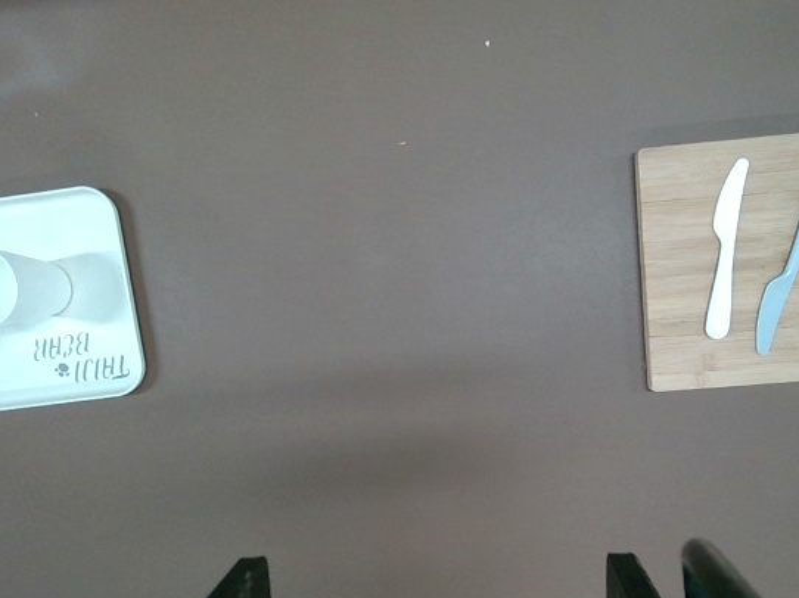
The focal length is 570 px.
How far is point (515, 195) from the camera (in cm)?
57.2
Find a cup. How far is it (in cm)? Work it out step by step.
Position in the image: (34, 286)
Opposite edges: (36, 259), (36, 320)
Apparent size = 320 - 259 = 61 px
Real size ≈ 6.0 cm
Distance = focal length * real size / apparent size = 570 * 6.0 / 61 = 56.1 cm
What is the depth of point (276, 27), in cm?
56.7
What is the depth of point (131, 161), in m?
0.587
